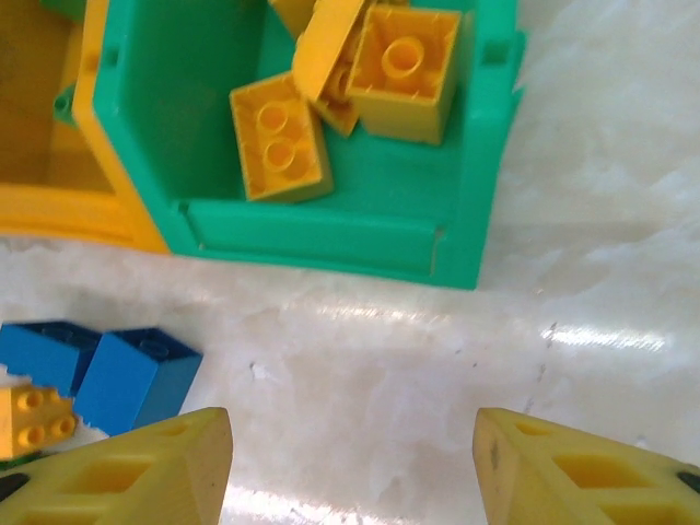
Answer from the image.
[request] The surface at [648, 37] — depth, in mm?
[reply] The distance from the camera to the surface at [648, 37] is 166 millimetres.
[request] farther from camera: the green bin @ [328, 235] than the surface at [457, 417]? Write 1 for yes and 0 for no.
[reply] 0
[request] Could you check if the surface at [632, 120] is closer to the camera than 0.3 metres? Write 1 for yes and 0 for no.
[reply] 1
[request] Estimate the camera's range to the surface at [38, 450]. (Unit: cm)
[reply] The surface at [38, 450] lies at roughly 21.8 centimetres from the camera.
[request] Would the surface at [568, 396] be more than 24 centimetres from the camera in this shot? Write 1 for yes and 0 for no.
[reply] 0
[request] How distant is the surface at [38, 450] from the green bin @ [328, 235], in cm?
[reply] A straight line from the green bin @ [328, 235] to the surface at [38, 450] would be 19.7 centimetres long.
